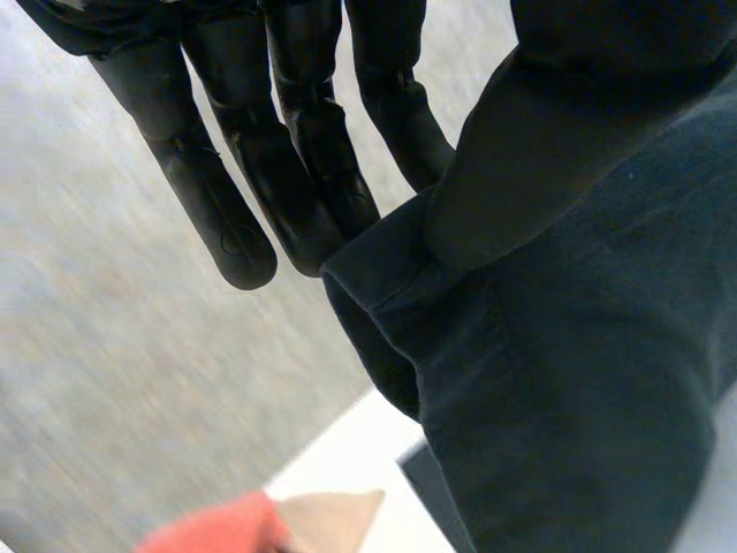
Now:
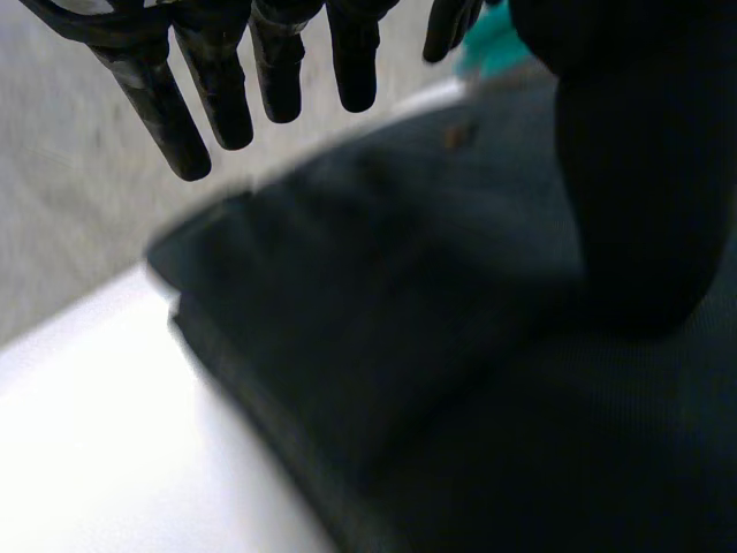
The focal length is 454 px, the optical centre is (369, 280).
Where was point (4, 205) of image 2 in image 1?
[340, 330]
